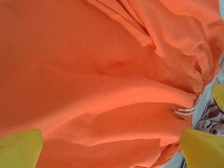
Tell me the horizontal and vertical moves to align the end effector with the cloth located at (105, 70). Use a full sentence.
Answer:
In the plane at right angles to the fingers, the tool must move to align with the cloth located at (105, 70) by 7 millimetres left and 5 millimetres up.
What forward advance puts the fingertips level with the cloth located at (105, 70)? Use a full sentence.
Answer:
Along the gripper's pointing direction, the cloth located at (105, 70) lies ahead of the fingertips by 115 millimetres.
